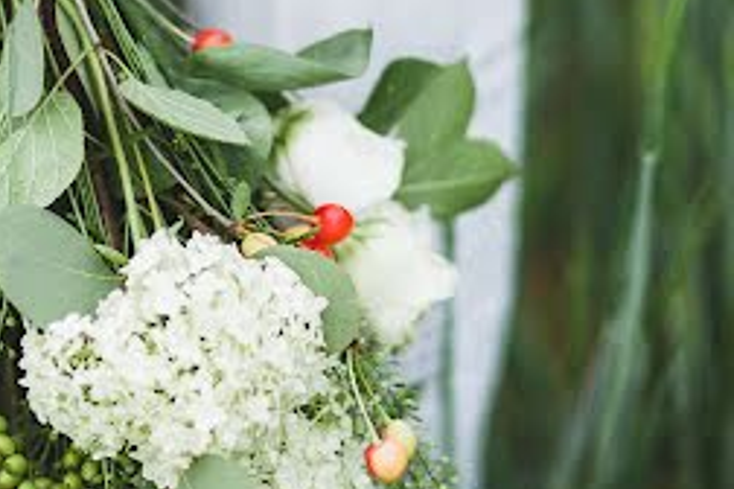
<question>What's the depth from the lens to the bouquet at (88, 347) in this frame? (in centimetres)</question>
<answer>68</answer>
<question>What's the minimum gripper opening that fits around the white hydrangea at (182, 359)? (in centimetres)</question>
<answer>8</answer>
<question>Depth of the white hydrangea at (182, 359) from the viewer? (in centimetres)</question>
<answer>66</answer>
